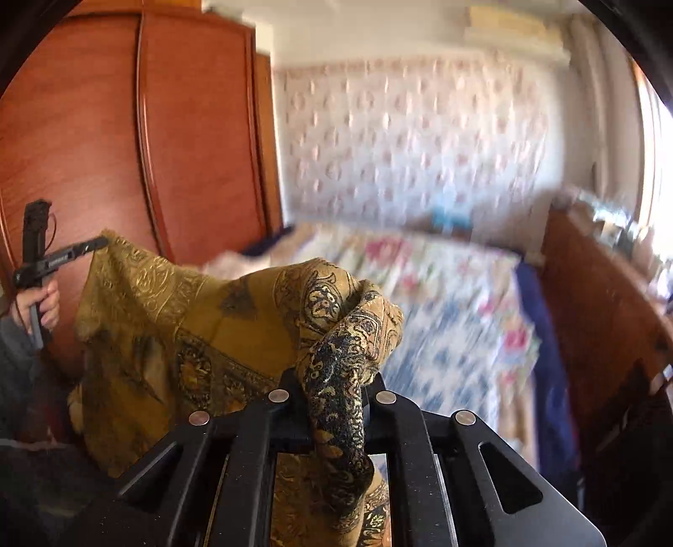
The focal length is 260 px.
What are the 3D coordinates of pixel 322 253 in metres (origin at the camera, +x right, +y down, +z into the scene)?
(-0.039, -0.136, 1.366)

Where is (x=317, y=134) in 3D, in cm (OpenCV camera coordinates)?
(-11.4, -129.1, 205.9)

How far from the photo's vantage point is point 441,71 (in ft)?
4.502

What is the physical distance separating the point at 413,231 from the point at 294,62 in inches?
76.65

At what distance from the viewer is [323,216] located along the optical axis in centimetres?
245.1

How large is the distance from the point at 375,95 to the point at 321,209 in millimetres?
1188

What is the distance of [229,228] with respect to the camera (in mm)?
1297

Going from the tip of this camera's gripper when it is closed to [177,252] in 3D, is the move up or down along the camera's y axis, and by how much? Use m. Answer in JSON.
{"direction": "up", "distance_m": 0.155}

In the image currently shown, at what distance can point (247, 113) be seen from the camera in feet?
3.893

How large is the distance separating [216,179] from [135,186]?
442 mm

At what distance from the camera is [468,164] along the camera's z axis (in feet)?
5.530

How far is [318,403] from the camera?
0.230ft

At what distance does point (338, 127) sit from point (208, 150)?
4.323 feet

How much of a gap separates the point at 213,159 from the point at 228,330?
4.093 ft

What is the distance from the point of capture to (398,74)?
152.1 cm

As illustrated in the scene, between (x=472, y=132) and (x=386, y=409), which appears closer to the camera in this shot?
(x=386, y=409)

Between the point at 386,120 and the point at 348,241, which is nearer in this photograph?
the point at 348,241

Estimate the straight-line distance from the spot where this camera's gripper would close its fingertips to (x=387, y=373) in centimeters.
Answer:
27.9

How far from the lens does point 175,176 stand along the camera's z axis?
90.5cm

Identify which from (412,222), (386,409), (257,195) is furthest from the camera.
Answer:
(412,222)

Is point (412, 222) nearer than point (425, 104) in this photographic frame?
No

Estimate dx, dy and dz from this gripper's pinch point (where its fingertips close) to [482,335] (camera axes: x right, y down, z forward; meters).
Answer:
(0.280, 0.067, 0.281)

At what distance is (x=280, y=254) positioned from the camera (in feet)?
4.168

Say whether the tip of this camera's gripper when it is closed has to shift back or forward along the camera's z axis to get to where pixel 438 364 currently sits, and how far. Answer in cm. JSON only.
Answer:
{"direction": "forward", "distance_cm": 24.2}

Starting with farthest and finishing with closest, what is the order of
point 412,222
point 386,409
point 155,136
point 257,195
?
point 412,222 → point 257,195 → point 155,136 → point 386,409

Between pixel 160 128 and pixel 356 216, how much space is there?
1825 millimetres

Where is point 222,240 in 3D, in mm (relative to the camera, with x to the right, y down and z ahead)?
(-564, -201, 1263)
